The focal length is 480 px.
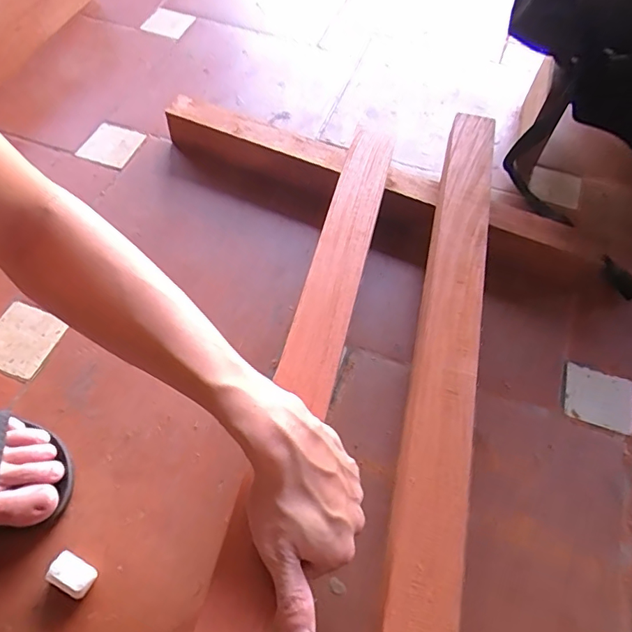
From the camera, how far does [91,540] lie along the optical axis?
424 millimetres

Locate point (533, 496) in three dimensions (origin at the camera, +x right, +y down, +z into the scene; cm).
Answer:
(20.4, 16.9, 45.1)

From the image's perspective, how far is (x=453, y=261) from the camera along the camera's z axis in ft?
1.528

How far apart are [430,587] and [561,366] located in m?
0.311

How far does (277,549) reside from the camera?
31.2cm

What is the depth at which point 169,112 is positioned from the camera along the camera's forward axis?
0.631 meters

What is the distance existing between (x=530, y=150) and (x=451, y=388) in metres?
0.393

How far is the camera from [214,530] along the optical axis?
0.435m

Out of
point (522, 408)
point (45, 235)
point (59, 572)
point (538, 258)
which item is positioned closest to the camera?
point (45, 235)

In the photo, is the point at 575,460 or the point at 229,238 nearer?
the point at 575,460

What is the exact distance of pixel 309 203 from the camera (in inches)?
24.29

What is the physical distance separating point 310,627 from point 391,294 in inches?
13.86

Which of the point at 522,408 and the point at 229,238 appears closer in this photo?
the point at 522,408

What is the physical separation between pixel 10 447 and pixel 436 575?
0.373 metres

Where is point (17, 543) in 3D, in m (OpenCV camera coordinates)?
(-0.257, 0.195, 0.415)

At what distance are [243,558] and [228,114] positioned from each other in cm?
51.9

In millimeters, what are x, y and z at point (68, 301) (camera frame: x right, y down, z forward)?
(-168, -10, 327)

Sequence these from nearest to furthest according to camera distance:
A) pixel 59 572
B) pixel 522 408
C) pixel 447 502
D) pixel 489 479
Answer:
pixel 447 502
pixel 59 572
pixel 489 479
pixel 522 408

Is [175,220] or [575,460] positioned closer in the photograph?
[575,460]

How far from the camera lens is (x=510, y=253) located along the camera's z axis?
1.881 feet

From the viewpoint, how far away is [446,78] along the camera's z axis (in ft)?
2.097

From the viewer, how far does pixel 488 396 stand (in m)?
0.506

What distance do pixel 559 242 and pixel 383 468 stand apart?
1.075 feet
